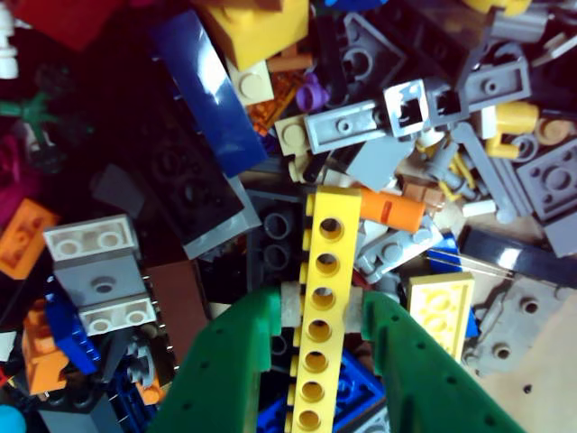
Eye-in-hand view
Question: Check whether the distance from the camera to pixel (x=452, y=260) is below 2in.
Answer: no

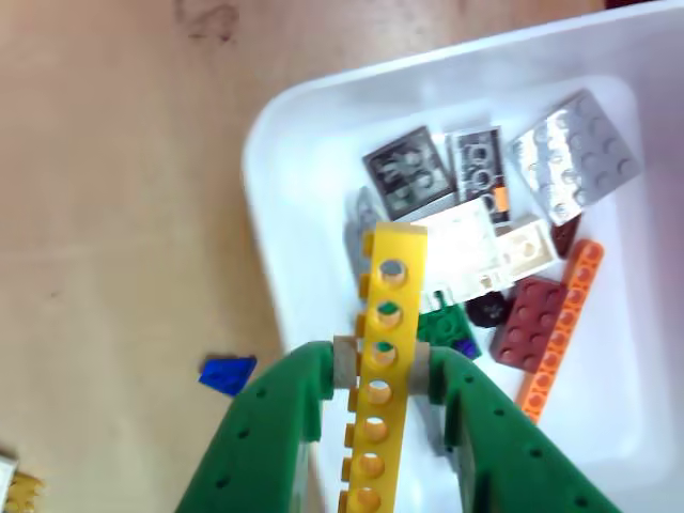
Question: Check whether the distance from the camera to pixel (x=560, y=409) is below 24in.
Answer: yes

